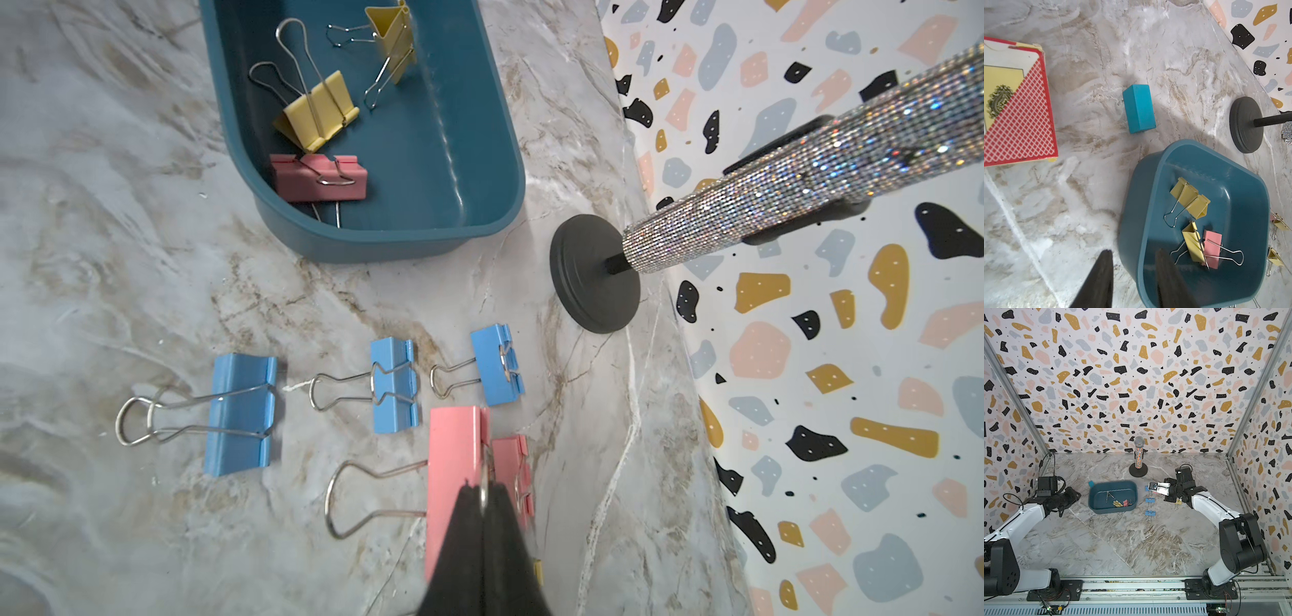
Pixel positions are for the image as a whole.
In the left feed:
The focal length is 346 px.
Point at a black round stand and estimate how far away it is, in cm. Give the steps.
Position in the image: (596, 275)
Edges: (569, 219), (617, 330)
Size in pixels = sqrt((617 - 569)^2 + (330 - 219)^2) = 121 px
Physical size: about 10.8 cm
Distance = focal length * physical size / size in pixels = 346 * 10.8 / 121 = 30.9 cm
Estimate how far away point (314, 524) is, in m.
0.182
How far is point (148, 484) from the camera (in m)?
0.154
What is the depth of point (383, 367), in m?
0.204
